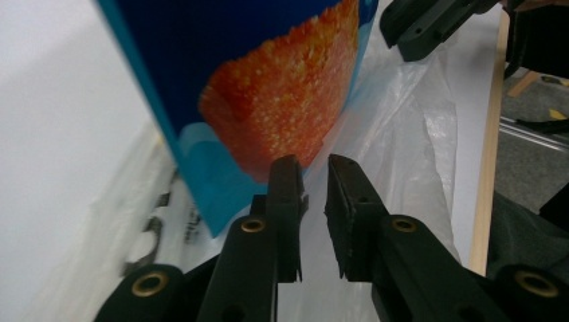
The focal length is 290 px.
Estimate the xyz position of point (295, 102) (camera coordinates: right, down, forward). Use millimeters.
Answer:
(4, -22, 109)

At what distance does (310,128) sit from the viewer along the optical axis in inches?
4.64

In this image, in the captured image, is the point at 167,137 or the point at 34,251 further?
the point at 34,251

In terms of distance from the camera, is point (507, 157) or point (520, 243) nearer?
point (520, 243)

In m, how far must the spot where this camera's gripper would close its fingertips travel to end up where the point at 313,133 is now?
0.026

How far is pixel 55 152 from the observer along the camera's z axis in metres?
0.176

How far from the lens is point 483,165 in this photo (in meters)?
0.196

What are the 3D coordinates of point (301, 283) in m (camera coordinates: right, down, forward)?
(0.008, 0.062, 0.146)

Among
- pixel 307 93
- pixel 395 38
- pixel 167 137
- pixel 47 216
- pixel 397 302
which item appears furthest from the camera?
pixel 395 38

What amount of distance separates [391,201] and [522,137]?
128.2 cm

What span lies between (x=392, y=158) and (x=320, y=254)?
0.080m

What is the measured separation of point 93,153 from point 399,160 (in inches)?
7.56

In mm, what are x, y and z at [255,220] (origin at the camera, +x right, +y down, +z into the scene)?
(-7, 15, 73)

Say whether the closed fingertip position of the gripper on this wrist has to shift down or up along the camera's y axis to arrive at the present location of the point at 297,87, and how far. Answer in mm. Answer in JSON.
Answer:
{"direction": "up", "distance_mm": 34}

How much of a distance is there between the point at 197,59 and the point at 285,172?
0.043 m

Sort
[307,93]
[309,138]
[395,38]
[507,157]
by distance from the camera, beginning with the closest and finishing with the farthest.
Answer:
1. [307,93]
2. [309,138]
3. [395,38]
4. [507,157]

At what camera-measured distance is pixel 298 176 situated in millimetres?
97

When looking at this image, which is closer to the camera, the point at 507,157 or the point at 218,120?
the point at 218,120

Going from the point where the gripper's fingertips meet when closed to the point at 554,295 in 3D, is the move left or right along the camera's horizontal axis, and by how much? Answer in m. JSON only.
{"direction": "right", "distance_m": 0.038}

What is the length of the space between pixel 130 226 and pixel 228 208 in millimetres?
68

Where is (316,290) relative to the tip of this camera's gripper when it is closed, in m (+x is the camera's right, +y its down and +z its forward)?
(0.006, 0.057, 0.031)

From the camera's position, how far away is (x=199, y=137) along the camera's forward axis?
0.091 m

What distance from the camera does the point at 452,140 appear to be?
20.4 centimetres

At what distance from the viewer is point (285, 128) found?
11.5cm

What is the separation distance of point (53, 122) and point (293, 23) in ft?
0.609

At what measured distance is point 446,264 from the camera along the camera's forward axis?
0.185ft

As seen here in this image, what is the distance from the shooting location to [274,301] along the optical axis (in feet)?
0.172
